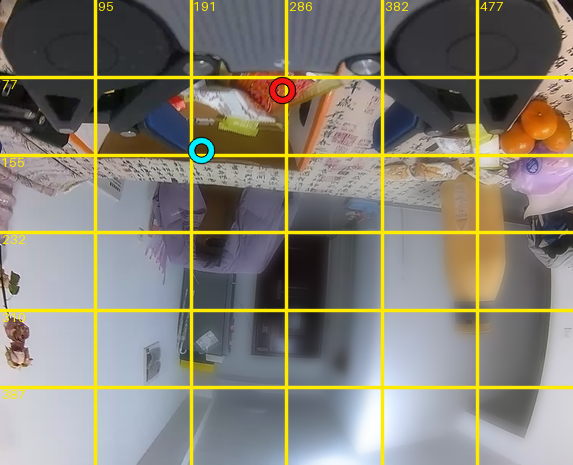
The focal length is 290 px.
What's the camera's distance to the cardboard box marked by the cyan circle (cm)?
38

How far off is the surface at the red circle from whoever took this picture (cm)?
22

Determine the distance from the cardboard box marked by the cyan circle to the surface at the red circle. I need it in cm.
20

